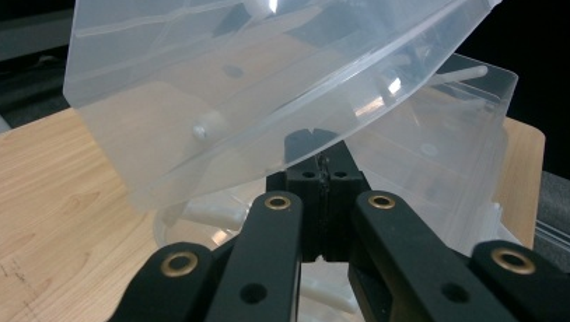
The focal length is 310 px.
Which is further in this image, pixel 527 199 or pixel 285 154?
pixel 527 199

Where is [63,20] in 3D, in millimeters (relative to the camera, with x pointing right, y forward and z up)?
(-1025, 1405, 652)

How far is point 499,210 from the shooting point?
0.758ft

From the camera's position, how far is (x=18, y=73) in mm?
1682

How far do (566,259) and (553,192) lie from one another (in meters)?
0.371

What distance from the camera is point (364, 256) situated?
0.075 m

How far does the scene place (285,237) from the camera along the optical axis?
65 mm

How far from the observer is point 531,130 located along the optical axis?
0.500 metres

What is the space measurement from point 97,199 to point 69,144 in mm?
113

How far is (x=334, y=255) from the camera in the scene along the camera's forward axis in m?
0.088

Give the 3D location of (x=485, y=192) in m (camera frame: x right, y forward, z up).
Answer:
(0.259, 0.387, -0.041)

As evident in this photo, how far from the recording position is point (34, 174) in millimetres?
350

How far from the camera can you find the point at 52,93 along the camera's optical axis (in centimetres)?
158.4

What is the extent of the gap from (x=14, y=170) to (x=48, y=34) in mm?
1423

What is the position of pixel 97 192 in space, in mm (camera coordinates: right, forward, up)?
(-209, 338, -35)

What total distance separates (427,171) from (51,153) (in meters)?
0.485

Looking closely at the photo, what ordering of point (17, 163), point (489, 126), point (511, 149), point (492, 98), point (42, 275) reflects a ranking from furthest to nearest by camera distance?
1. point (492, 98)
2. point (489, 126)
3. point (511, 149)
4. point (17, 163)
5. point (42, 275)

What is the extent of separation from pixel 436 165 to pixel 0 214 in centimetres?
51.0

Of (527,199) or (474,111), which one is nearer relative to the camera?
(527,199)

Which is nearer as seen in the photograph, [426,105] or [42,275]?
[42,275]

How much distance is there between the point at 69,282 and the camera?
264 mm

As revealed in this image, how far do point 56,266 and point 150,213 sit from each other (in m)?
0.089

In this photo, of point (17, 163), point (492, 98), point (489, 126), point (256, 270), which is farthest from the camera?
point (492, 98)
